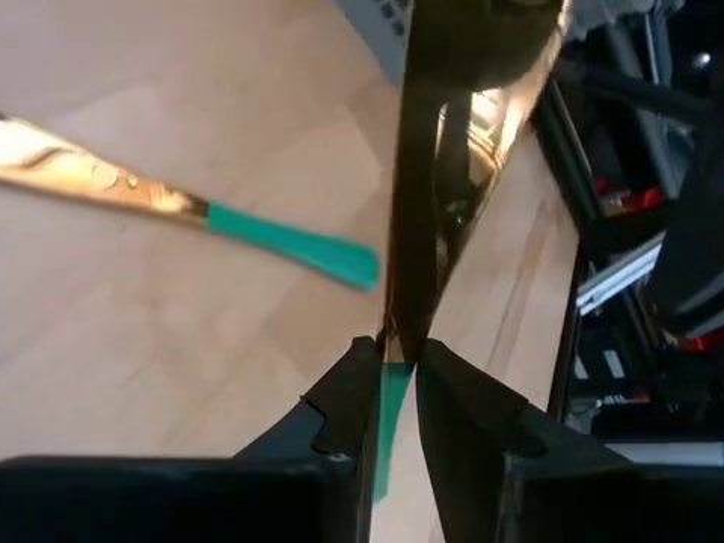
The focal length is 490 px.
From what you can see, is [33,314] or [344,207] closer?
[33,314]

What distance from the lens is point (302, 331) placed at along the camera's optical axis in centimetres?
20.2

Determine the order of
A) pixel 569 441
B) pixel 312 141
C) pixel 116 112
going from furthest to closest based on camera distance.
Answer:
pixel 312 141 → pixel 116 112 → pixel 569 441

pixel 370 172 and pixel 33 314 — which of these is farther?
pixel 370 172

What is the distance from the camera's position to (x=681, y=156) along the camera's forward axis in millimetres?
795

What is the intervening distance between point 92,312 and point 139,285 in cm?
1.7

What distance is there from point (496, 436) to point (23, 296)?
125 millimetres

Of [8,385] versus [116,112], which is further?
[116,112]

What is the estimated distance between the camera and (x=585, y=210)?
56.3cm

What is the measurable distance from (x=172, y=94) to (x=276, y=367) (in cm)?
11.1

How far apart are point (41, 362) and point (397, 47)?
0.873 feet

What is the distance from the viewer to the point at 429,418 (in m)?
0.09

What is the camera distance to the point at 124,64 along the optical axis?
0.544ft

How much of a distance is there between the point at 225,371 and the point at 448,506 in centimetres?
11.0

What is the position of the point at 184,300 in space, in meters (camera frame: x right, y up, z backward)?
(-0.061, -0.010, -0.163)

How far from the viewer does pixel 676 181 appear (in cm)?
78.8

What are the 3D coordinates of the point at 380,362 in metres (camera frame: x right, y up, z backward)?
(0.003, -0.017, -0.093)

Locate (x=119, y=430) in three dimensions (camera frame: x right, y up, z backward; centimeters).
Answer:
(-7.0, -4.6, -13.7)

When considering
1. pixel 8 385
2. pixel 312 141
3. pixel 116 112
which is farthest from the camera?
pixel 312 141

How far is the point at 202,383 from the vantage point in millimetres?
161

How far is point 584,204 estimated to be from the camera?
560mm

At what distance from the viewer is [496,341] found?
344 mm

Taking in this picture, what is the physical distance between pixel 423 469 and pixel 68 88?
22.2 centimetres
